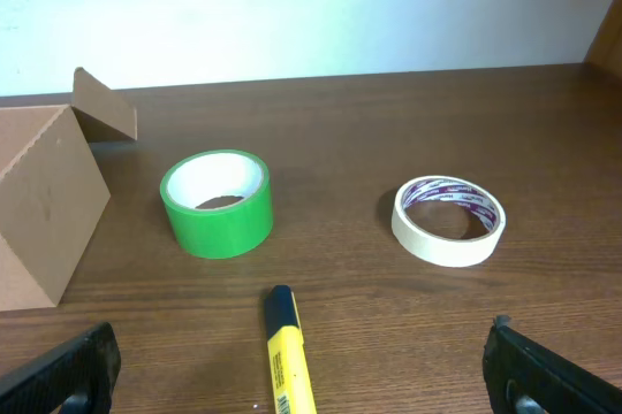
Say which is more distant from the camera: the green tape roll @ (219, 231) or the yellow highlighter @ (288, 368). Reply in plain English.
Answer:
I'd go with the green tape roll.
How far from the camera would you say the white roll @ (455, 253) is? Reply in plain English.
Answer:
I'd say 29.1 cm.
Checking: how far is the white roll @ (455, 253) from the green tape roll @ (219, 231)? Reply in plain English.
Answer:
Somewhere around 18.5 cm.
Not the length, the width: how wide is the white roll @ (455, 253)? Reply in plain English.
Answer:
I'd estimate 8.5 cm.
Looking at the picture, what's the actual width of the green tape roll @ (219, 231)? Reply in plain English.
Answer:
roughly 8.0 cm
